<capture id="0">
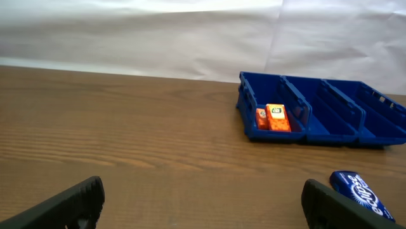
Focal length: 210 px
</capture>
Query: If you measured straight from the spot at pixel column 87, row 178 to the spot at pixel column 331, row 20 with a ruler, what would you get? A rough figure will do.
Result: around 64 cm
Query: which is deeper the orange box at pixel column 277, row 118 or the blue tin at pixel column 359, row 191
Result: the orange box
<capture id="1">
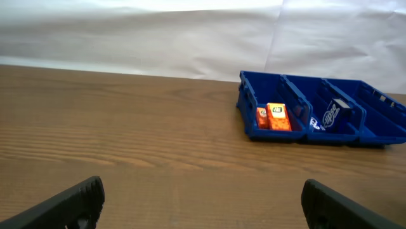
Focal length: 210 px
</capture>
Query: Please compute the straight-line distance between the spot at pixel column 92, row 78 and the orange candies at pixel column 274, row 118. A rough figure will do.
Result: around 47 cm
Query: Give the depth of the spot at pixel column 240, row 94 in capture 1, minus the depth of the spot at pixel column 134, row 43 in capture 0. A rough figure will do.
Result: -8 cm
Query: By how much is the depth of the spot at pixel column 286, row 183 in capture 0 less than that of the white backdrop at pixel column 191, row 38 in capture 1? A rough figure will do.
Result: 23 cm
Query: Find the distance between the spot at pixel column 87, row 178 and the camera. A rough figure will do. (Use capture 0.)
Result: around 29 cm
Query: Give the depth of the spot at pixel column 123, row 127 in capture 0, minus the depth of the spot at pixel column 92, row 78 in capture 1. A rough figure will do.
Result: -16 cm
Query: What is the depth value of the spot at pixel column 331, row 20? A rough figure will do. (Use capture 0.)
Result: around 53 cm
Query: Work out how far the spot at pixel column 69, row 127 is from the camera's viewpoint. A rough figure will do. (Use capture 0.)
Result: around 38 cm
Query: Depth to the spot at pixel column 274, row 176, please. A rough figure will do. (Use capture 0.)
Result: around 32 cm
